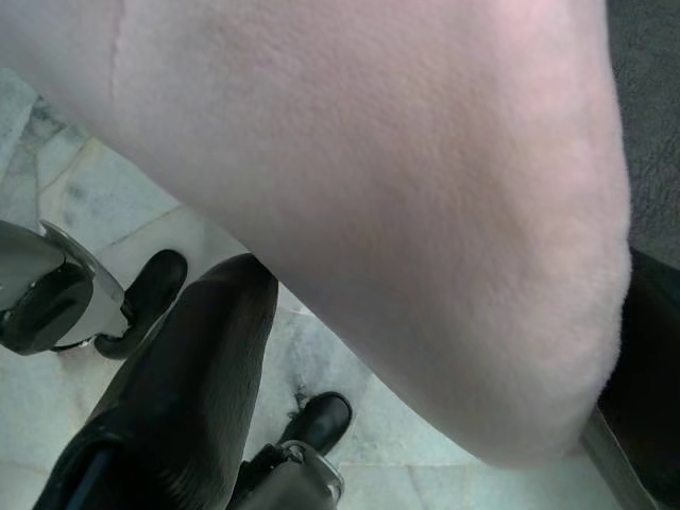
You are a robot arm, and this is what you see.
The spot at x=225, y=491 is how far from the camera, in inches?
About 2.6 in
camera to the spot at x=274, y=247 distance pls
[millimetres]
About 68 mm
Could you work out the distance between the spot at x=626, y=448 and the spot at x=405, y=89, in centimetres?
About 6.0 cm
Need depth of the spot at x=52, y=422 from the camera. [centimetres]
About 69.6 cm
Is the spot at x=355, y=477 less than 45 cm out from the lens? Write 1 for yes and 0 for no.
0
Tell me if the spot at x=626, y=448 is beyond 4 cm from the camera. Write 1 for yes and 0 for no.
1
